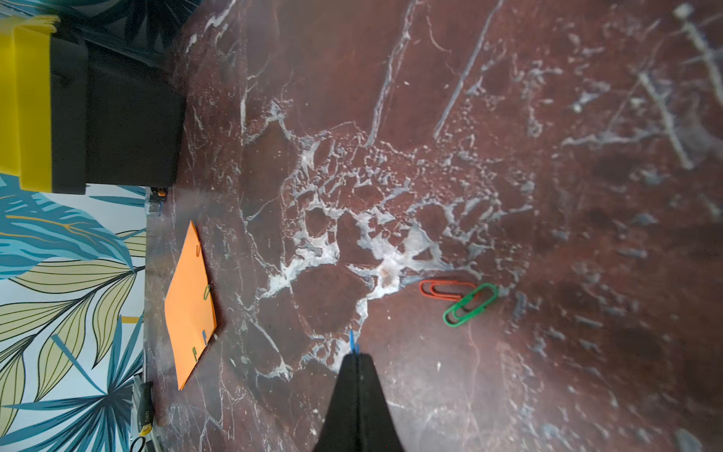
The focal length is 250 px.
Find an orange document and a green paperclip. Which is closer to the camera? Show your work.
Orange document: pixel (189, 303), depth ≈ 36.1 cm
Green paperclip: pixel (465, 300), depth ≈ 11.5 cm
Comparison: 11.5 < 36.1
Closer to the camera: green paperclip
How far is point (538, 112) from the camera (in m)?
0.10
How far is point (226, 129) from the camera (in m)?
0.29
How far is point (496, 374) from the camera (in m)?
0.11
